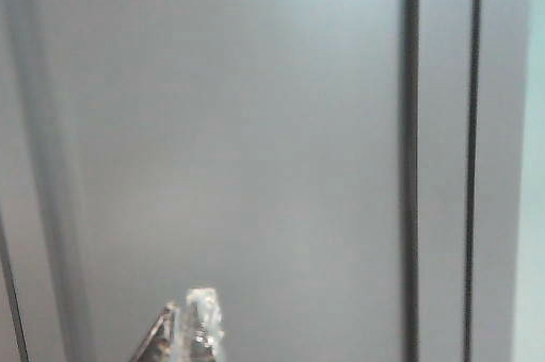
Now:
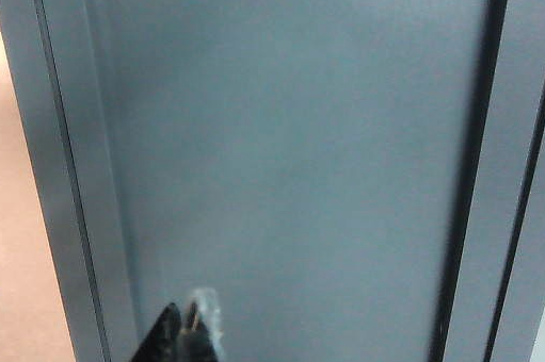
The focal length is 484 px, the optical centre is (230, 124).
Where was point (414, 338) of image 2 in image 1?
[380, 239]
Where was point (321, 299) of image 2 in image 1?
[268, 196]
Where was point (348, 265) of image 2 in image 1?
[292, 146]
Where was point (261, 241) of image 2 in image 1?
[193, 122]
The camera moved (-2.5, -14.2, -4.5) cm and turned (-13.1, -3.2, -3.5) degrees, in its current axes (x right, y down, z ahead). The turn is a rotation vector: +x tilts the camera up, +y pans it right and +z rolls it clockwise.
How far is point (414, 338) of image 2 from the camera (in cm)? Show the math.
Same point in image 1: (380, 239)
Lens distortion: small
Corrected for the turn = (380, 239) rotated by (13.1, 3.2, 3.5) degrees = (401, 137)
Disparity in y = 137 - 338 = -201 px
Pixels from centre = 137 - 124 = 13 px
Depth = (focal length * move down - pixels from centre * move ahead) / disparity = (484 * (-14.2) - 13 * (-4.5)) / (-201) = (-6872.8 - (-58.5)) / (-201) = -6814.3 / (-201) = 33.9 cm
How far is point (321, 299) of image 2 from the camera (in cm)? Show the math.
Same point in image 1: (268, 196)
Lens distortion: small
Corrected for the turn = (268, 196) rotated by (13.1, 3.2, 3.5) degrees = (294, 88)
Disparity in y = 88 - 299 = -211 px
Pixels from centre = 88 - 124 = -36 px
Depth = (focal length * move down - pixels from centre * move ahead) / disparity = (484 * (-14.2) - (-36) * (-4.5)) / (-211) = (-6872.8 - 162) / (-211) = -7034.8 / (-211) = 33.3 cm
